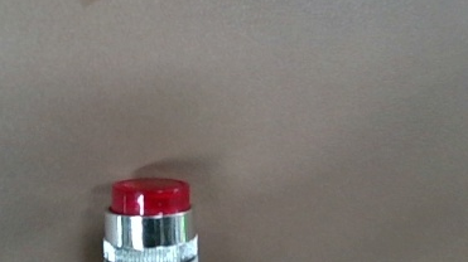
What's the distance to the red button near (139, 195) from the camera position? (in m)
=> around 0.143 m
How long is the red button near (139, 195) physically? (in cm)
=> around 2.3 cm
